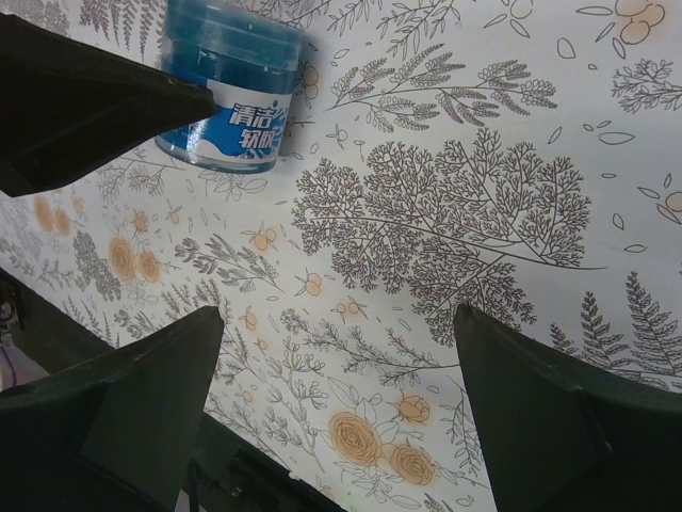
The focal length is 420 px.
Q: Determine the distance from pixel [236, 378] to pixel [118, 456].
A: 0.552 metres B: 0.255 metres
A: B: 0.255 metres
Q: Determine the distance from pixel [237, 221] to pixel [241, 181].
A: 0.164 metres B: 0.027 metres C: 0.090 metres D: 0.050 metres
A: B: 0.027 metres
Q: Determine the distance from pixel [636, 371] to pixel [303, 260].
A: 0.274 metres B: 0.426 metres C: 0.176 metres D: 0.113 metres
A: C: 0.176 metres
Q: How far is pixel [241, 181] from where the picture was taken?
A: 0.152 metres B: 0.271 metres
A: B: 0.271 metres
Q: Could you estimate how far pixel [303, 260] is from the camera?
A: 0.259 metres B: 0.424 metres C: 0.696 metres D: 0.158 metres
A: A: 0.259 metres
